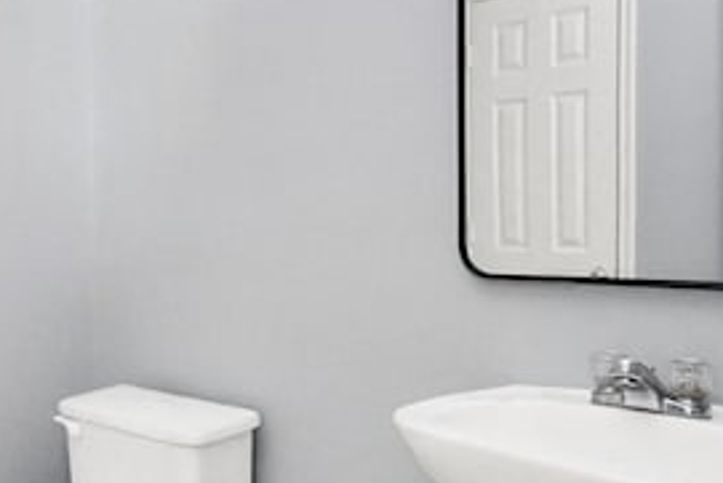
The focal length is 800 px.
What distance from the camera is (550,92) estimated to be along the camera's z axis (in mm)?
1348

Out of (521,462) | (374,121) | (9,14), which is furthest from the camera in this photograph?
(9,14)

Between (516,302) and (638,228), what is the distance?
23 cm

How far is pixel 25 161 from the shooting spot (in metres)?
1.89

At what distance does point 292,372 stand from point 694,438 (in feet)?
2.57

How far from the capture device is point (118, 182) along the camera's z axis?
1.99m

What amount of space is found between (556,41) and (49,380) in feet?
4.71

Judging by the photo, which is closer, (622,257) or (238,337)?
(622,257)

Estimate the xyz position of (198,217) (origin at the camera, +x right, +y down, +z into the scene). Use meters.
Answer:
(-0.38, -0.06, 1.81)

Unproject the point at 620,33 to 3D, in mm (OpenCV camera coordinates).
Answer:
(382, -316, 1289)

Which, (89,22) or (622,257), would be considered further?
(89,22)

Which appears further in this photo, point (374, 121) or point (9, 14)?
point (9, 14)

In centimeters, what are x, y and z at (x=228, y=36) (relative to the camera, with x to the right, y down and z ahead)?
(-30, -46, 175)

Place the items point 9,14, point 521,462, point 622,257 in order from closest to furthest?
point 521,462 < point 622,257 < point 9,14

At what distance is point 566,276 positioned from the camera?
1327 mm

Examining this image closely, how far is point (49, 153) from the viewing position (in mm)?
1950

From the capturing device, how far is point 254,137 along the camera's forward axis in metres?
1.71

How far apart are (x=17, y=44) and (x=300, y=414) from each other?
1.14m

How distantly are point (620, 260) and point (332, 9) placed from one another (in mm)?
733

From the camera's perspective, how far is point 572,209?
1328mm

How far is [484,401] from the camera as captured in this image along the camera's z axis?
4.19 feet

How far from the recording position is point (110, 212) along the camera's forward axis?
2.01 metres

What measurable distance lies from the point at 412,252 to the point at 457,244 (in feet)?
0.31
